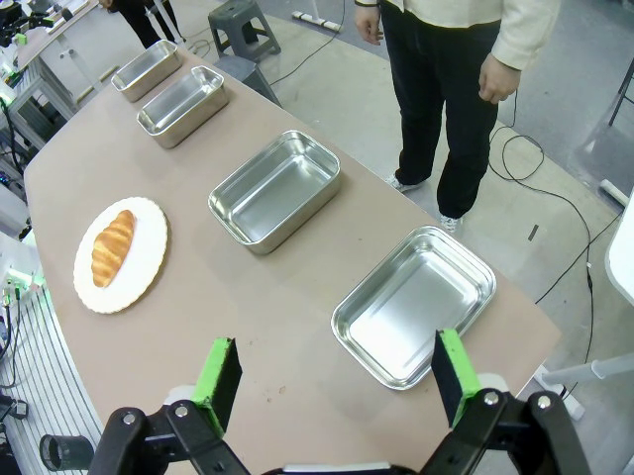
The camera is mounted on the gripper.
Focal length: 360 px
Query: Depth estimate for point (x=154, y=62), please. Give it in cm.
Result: The distance between the lens and point (x=154, y=62) is 82.5 cm.
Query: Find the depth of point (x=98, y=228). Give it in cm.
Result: Looking through the camera, point (x=98, y=228) is about 60.3 cm away.
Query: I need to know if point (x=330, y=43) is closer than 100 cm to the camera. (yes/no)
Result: No
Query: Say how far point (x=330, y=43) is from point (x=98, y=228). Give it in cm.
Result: The direct distance between point (x=330, y=43) and point (x=98, y=228) works out to 204.5 cm.
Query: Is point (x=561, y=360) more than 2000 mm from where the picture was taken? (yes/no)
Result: No
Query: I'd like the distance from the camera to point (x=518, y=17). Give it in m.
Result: From the viewpoint of this photo, point (x=518, y=17) is 0.476 m away.
